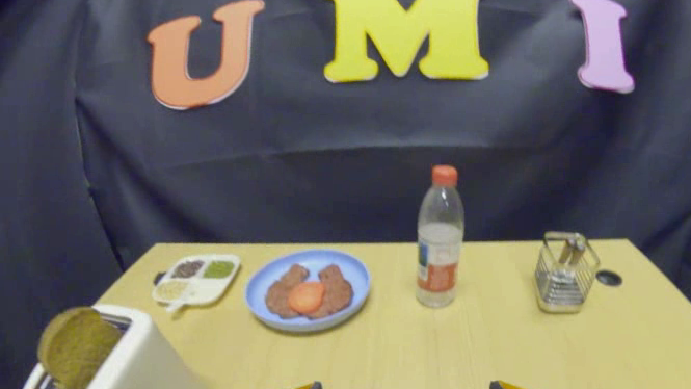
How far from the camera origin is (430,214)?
42.9 centimetres

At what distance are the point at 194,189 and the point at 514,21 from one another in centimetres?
89.5

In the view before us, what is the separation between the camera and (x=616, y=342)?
1.002 ft

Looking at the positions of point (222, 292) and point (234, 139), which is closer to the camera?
point (222, 292)

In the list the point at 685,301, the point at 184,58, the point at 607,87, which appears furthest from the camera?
the point at 184,58

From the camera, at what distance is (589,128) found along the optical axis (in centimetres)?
63.2

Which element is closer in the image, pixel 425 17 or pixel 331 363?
pixel 331 363

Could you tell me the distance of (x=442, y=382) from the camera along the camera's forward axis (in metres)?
0.319

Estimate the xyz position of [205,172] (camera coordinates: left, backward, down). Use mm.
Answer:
(361, -803, -77)

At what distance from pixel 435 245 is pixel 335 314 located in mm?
185

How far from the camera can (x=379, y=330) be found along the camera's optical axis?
427 millimetres

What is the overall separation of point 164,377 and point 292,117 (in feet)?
2.123

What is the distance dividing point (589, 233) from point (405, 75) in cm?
66.9

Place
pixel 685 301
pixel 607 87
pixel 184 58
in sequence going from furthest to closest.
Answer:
1. pixel 184 58
2. pixel 607 87
3. pixel 685 301

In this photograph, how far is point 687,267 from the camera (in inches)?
22.74

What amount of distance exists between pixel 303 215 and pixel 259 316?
0.394m

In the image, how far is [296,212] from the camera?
0.818 m

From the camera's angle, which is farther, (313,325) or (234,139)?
(234,139)

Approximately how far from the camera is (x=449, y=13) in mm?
612

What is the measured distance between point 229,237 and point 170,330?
419 mm

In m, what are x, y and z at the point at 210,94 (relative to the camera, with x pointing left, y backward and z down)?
(0.338, -0.738, -0.289)

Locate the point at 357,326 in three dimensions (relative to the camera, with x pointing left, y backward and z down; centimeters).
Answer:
(-1.3, -44.1, 21.1)

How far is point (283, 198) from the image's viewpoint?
2.660 feet
